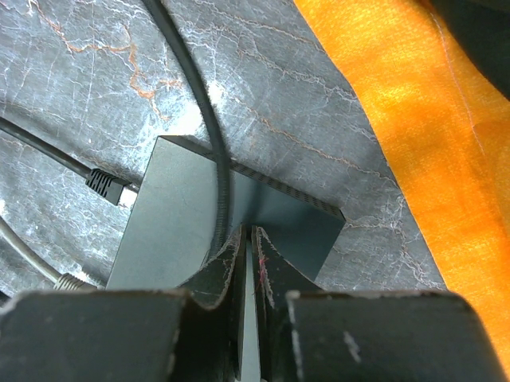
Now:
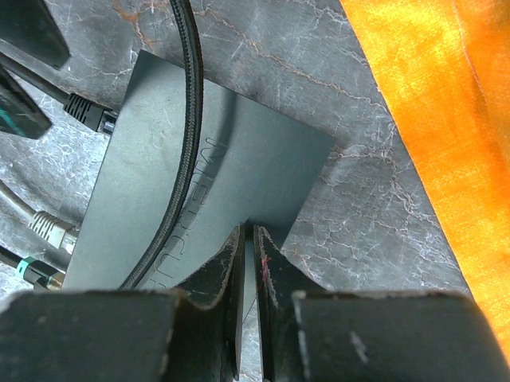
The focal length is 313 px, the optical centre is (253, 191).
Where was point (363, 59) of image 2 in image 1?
[372, 135]
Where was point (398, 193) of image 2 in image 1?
[408, 262]
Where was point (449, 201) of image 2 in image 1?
[459, 272]
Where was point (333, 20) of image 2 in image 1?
[342, 98]
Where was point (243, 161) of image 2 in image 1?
hidden
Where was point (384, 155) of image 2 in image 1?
[393, 226]
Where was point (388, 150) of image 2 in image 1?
[397, 221]
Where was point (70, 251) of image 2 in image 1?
hidden
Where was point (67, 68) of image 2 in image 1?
[88, 140]
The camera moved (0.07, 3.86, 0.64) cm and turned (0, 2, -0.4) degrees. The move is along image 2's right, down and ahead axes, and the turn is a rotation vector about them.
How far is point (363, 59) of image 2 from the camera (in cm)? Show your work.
In image 1: (372, 135)
Lens distortion: small
With the camera's turn undone = (372, 135) rotated by (0, -2, 0.4) degrees = (360, 136)
Parallax in y = 136 - 59 = 77 px
Pixels from centre = 136 - 191 = -55 px
Depth = (focal length * move down - pixels from centre * move ahead) / parallax = (313 * 3.86 - (-55) * 0.64) / 77 = (1208.18 - (-35.2)) / 77 = 1243.38 / 77 = 16.1 cm
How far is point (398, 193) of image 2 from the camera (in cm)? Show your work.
In image 1: (408, 262)
Lens distortion: small
With the camera's turn undone = (408, 262) rotated by (0, -2, 0.4) degrees = (394, 262)
Parallax in y = 262 - 193 = 69 px
Pixels from centre = 262 - 191 = 71 px
Depth = (focal length * move down - pixels from centre * move ahead) / parallax = (313 * 3.86 - 71 * 0.64) / 69 = (1208.18 - 45.44) / 69 = 1162.74 / 69 = 16.9 cm
